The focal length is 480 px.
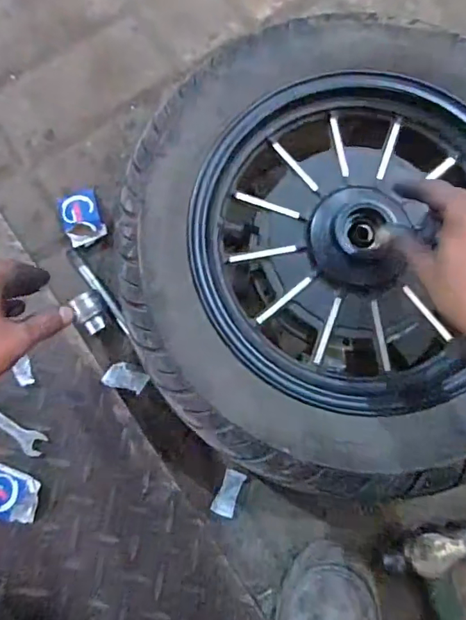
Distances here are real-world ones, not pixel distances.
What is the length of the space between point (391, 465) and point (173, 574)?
0.849 feet

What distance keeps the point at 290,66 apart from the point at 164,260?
223mm

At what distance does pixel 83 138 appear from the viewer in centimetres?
55.2

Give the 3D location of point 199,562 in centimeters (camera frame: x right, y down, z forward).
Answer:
(-3.3, 25.1, 51.4)

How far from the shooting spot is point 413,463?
0.404 meters

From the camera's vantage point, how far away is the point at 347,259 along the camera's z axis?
45.2cm

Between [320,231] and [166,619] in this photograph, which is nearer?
[320,231]

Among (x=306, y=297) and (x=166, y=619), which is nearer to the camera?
(x=306, y=297)

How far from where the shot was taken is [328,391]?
43.3 cm

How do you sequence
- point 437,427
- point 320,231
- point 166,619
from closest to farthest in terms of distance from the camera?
1. point 437,427
2. point 320,231
3. point 166,619

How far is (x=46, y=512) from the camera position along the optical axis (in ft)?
1.679

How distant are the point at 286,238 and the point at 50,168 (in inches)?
11.42

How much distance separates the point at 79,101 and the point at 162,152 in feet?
0.656

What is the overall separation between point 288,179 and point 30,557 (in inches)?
17.77

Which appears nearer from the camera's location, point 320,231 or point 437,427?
point 437,427

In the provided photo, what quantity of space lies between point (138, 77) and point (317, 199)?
272mm

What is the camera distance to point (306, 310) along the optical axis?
46.4 cm

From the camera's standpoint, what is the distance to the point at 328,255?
45.4 centimetres

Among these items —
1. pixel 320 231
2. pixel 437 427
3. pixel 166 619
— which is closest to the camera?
pixel 437 427

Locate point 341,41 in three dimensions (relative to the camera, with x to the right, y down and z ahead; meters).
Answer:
(0.105, -0.261, 0.439)

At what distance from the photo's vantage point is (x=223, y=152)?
447 mm

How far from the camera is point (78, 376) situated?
0.525 metres

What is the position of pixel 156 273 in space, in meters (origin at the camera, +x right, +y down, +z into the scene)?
(-0.067, -0.033, 0.427)
